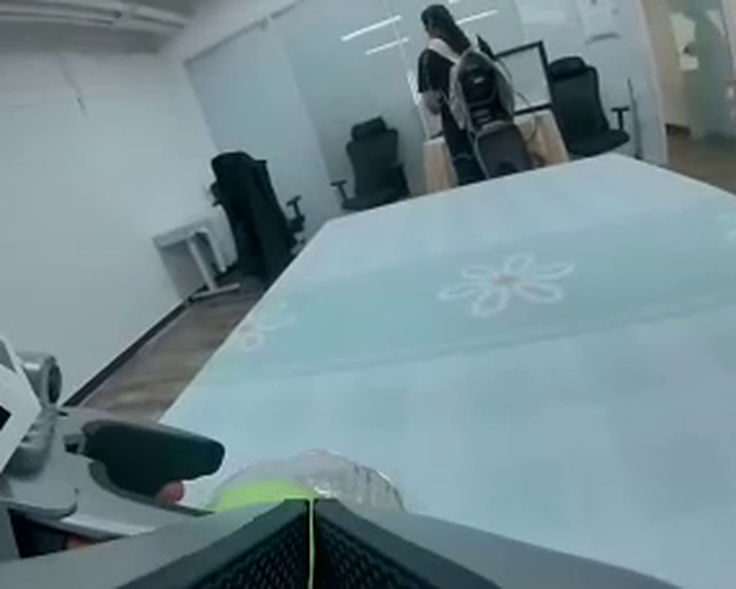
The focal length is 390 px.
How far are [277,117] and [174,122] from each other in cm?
105.4

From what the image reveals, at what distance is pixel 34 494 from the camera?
10.4cm

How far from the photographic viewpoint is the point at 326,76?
3.41 metres

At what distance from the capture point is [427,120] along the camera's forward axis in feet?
11.36

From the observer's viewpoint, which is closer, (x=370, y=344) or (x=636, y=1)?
(x=370, y=344)

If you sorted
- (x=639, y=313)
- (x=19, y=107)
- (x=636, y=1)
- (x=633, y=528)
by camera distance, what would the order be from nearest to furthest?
(x=633, y=528) → (x=639, y=313) → (x=19, y=107) → (x=636, y=1)

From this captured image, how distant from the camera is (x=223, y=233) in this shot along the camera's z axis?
3208 millimetres

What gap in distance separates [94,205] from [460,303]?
10.327 ft

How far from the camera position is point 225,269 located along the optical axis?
323.8 centimetres

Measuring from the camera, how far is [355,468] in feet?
0.80

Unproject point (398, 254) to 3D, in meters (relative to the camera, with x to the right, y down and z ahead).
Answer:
(0.054, -0.069, 0.676)

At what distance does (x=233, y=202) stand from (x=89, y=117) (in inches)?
58.30

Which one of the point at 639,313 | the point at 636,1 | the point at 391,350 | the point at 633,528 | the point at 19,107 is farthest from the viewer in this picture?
the point at 636,1

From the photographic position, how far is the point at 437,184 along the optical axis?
286.9cm

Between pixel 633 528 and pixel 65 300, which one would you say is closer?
pixel 633 528

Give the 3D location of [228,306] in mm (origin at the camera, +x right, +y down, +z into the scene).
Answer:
(-1149, 95, 3084)

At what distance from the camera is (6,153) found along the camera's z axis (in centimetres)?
191.1

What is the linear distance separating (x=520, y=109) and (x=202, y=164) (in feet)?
10.06

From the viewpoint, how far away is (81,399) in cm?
221.9

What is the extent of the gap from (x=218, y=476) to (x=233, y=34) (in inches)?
166.90

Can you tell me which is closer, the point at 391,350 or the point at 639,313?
the point at 639,313

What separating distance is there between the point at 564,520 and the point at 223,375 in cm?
40.4

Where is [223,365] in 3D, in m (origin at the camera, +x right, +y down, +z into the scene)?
(-0.191, 0.095, 0.490)
